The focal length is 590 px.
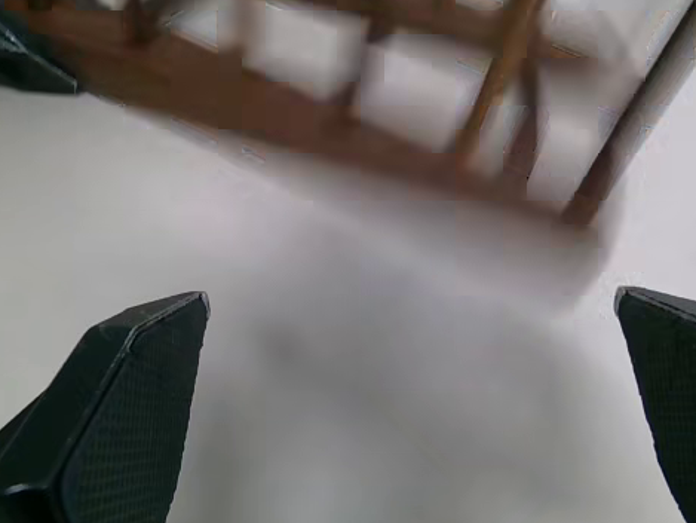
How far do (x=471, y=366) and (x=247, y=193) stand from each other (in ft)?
0.274

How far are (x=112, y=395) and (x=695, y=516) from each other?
7.7 cm

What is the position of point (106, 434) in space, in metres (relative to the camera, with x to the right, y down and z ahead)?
(-0.027, 0.019, 0.065)

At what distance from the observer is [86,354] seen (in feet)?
0.235

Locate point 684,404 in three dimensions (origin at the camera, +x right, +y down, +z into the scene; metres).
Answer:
(0.047, 0.020, 0.080)

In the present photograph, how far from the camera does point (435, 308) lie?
0.160 metres

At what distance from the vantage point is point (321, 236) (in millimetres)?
172

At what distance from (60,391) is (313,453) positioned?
7.4 centimetres

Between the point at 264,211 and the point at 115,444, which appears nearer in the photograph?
the point at 115,444

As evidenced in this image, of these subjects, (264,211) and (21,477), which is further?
(264,211)

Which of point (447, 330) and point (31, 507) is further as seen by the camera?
point (447, 330)

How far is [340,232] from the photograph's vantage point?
0.569 feet

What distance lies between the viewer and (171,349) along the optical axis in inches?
3.39

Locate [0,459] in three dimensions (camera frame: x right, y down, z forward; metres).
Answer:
(-0.035, 0.020, 0.059)

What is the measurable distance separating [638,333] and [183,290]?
0.346ft

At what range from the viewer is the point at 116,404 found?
67 mm

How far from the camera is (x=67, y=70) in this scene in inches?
7.69

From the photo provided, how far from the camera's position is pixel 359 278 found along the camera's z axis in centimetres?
16.4

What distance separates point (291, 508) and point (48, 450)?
73 millimetres

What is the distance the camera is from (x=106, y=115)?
0.192 m
